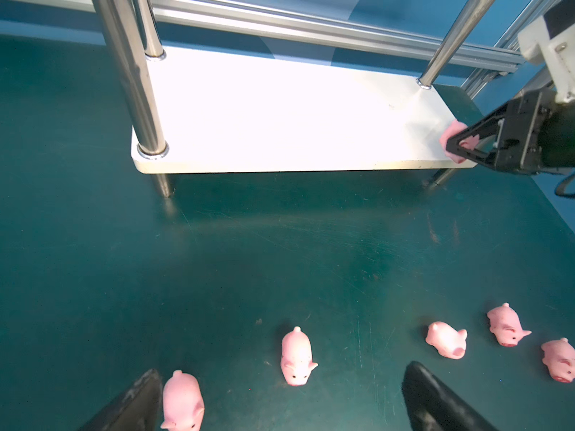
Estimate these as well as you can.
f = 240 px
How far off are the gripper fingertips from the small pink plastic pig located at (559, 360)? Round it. 0.43 m.
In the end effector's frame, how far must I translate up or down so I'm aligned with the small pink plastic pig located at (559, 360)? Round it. Down by 0.18 m.
